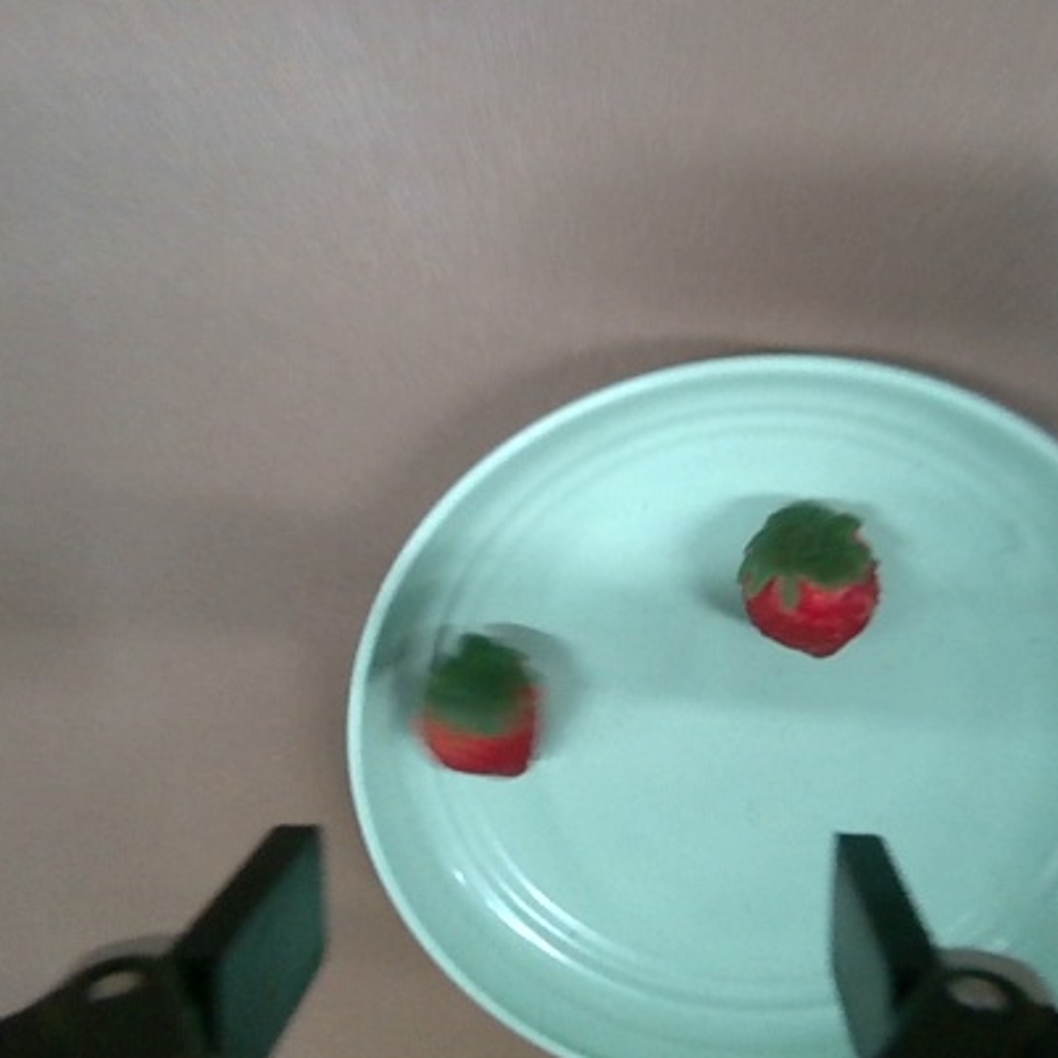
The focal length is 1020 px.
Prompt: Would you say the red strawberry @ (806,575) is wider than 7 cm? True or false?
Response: False

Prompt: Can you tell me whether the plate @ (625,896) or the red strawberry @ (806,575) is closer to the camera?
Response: The red strawberry

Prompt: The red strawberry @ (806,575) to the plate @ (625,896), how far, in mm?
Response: 112 mm

